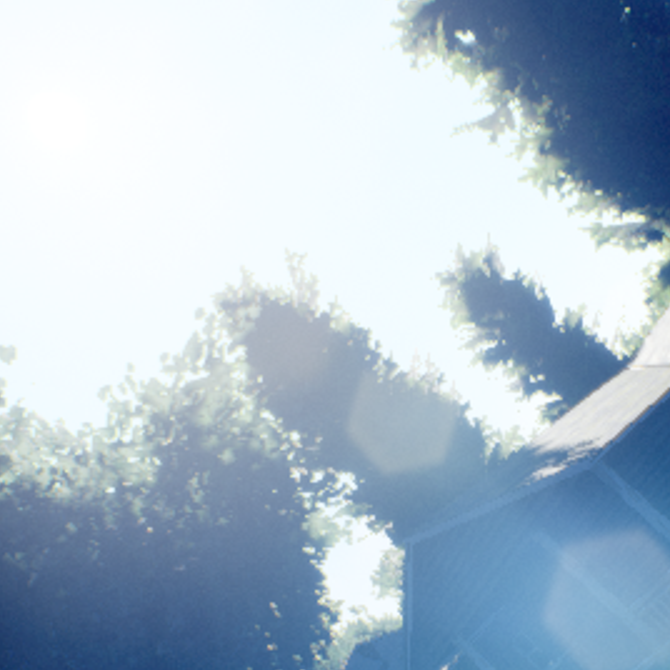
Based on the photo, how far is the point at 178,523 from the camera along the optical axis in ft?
99.7

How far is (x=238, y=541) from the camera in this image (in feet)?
102

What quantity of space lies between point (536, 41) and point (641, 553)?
18968 millimetres

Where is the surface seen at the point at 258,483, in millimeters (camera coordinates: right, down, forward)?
(-2446, 5137, 27609)

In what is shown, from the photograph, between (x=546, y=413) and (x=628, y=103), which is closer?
(x=628, y=103)

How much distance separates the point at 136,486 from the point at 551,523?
1603 centimetres

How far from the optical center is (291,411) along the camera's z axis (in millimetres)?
30494

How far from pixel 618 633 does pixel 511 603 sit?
4.02 meters

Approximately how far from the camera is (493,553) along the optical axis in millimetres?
16782

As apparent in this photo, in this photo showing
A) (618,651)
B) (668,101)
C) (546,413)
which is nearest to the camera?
(618,651)

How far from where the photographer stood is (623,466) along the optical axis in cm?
1951

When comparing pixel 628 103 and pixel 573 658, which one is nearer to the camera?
pixel 573 658

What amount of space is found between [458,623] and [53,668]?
12.9 meters

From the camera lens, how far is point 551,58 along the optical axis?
31.4 meters

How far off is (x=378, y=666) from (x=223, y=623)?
57.7 ft

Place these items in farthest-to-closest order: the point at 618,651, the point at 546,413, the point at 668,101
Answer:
1. the point at 546,413
2. the point at 668,101
3. the point at 618,651

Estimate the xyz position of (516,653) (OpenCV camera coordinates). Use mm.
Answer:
(6063, 10764, 25142)

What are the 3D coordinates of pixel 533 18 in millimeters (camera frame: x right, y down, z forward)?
(7326, -10959, 30358)

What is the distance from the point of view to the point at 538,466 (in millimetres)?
15868

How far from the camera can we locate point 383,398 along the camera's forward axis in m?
28.5

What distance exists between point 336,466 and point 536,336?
12.1 metres

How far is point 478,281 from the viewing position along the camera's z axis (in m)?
36.7
